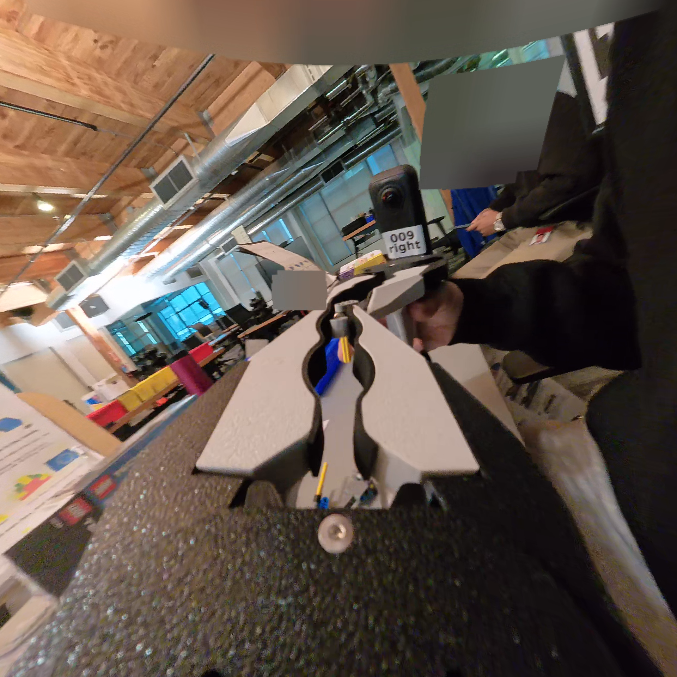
Can you estimate how far the yellow axle at pixel (345, 349) is from point (104, 165)? In feet, please. Round it.

17 feet.

Can you tell how far point (236, 121) is from the camera? In feet, please. Round it.

11 feet.

how much farther is point (124, 170) compared to point (483, 281)
In feet, please. Round it.

12 feet.

Estimate how far from the lens point (146, 113) is. In feet, please. Round it.

10 feet.

From the camera's point of view, is the yellow axle at pixel (345, 349) more than 0.3 feet away?

Yes.

How far from the camera would you say point (104, 165) is? In feet, please. Round it.

12 feet.

